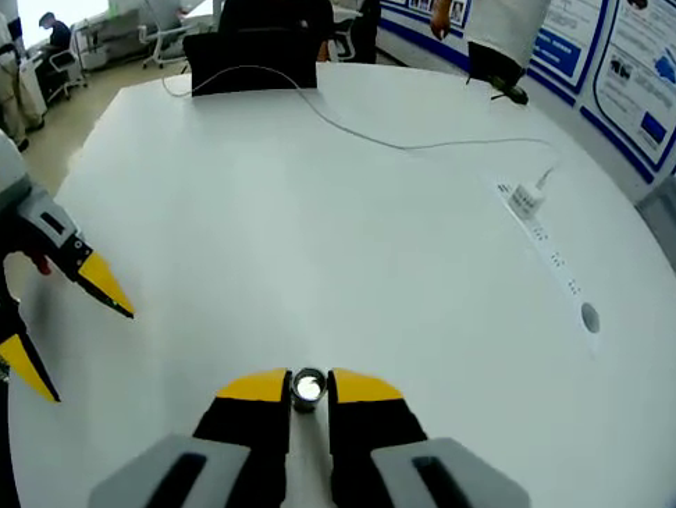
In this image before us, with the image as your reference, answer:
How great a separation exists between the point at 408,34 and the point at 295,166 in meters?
3.628

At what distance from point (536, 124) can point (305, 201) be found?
698 millimetres

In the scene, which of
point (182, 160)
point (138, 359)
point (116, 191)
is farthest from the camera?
point (182, 160)

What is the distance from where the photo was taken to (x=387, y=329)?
0.217m

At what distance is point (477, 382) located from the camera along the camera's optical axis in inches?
7.75

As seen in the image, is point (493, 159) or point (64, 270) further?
point (493, 159)

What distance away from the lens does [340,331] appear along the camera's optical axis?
21.0 centimetres

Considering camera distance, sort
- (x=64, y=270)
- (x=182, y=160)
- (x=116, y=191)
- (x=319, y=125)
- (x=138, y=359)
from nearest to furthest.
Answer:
(x=64, y=270)
(x=138, y=359)
(x=116, y=191)
(x=182, y=160)
(x=319, y=125)

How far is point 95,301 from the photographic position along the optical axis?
0.183m

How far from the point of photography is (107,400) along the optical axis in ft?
0.465

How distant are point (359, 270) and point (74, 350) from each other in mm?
251

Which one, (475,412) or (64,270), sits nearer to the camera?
(64,270)

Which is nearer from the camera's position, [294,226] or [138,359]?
[138,359]

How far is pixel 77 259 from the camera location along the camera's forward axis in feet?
0.430

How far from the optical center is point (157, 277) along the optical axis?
21.0 centimetres

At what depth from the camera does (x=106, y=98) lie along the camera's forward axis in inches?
75.99

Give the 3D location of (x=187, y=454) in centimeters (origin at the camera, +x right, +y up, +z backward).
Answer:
(-3.5, -5.0, -5.2)

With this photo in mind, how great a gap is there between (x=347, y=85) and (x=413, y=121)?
16.2 cm

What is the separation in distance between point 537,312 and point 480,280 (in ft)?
0.249

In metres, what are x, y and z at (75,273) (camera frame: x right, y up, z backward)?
(-0.162, -0.016, -0.129)

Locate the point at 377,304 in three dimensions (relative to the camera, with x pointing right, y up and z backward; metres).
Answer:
(0.032, -0.040, -0.229)

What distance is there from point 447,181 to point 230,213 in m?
0.259

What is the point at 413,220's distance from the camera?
291 mm
